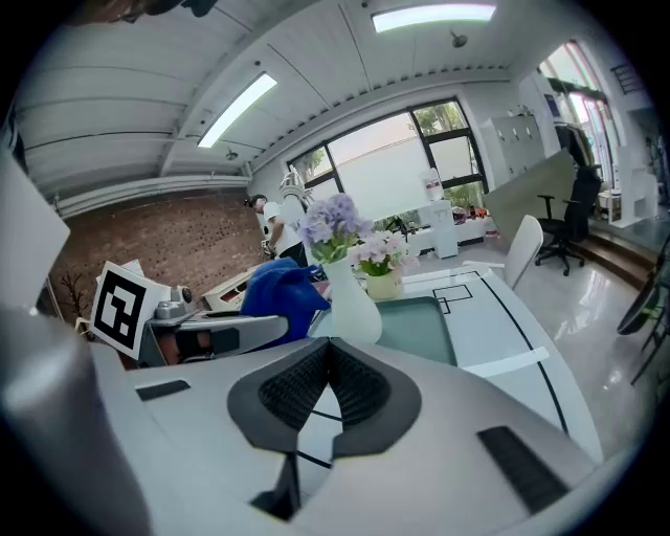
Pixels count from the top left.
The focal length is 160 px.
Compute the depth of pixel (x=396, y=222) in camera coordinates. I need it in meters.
2.738 m

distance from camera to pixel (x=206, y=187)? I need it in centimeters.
228.4 cm

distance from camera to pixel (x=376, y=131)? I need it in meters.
2.274 m

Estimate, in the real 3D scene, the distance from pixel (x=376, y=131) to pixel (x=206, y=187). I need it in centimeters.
322.6 cm

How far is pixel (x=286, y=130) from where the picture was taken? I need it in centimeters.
229.5 cm

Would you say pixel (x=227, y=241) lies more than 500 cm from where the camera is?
no

